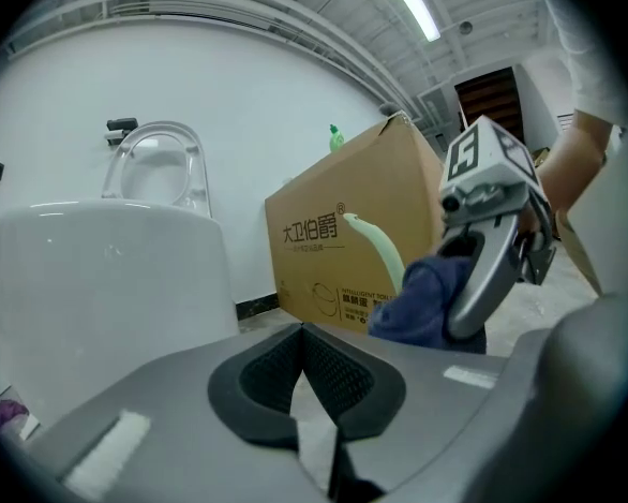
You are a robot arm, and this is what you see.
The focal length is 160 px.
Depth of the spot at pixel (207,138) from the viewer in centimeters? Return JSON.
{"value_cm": 67.8}

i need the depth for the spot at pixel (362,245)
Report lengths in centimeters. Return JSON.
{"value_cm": 42.2}

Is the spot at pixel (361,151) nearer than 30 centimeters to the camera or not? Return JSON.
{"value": false}

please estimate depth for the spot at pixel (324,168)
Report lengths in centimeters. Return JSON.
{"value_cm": 47.9}

